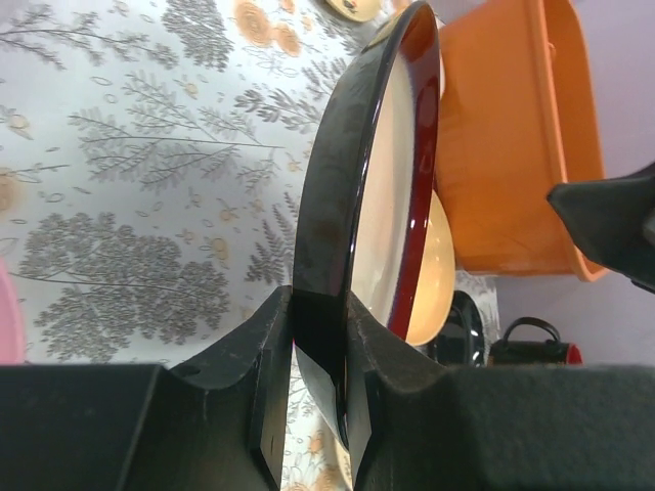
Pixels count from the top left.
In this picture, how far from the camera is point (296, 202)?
It's 36.2 centimeters away.
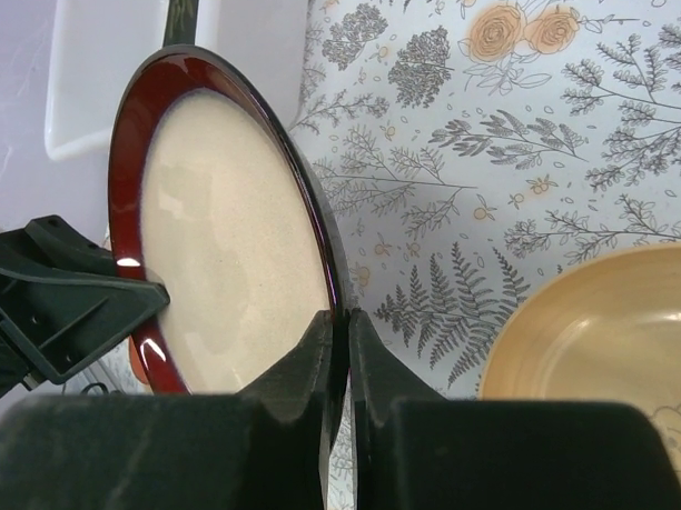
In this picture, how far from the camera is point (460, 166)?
It's 31.3 centimeters away.
